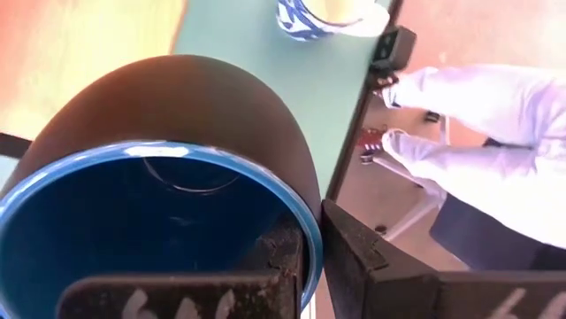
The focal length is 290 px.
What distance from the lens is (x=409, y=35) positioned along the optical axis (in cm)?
34.2

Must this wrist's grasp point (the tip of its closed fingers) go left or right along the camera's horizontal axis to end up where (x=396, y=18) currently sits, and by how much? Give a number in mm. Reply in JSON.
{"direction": "right", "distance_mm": 142}

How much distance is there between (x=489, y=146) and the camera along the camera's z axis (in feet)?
2.653

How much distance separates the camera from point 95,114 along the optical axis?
75 millimetres

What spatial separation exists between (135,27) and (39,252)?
15.5cm

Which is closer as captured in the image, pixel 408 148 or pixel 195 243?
pixel 195 243

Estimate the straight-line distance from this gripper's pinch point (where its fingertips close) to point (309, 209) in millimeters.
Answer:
30

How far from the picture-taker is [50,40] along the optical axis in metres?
0.179

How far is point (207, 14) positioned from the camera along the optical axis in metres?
0.328

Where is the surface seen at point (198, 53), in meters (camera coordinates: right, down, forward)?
(-0.102, -0.126, 0.333)

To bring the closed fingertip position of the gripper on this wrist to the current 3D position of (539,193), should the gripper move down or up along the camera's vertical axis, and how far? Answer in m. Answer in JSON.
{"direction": "down", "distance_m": 0.052}

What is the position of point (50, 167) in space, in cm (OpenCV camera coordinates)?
(-5.4, 0.1, 6.6)

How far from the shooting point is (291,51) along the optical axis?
0.360 m

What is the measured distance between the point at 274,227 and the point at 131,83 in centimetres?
5.9

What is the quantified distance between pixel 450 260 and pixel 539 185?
1.112 m

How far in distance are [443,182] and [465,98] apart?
258 mm

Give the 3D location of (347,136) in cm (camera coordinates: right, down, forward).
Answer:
(8.6, -3.5, 40.0)

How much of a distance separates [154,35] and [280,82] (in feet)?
0.623

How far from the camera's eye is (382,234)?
1.431m

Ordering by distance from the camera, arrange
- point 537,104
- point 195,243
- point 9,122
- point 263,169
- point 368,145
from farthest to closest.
point 368,145 → point 537,104 → point 9,122 → point 195,243 → point 263,169

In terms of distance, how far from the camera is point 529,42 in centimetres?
147.8

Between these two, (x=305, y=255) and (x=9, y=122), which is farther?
(x=9, y=122)

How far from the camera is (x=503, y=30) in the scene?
142.6 cm

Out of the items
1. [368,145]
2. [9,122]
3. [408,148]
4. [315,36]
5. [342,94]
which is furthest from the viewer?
[368,145]

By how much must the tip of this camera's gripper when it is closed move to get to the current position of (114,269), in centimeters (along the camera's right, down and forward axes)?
(-8.0, 2.5, 0.6)

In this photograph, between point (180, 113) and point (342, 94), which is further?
point (342, 94)
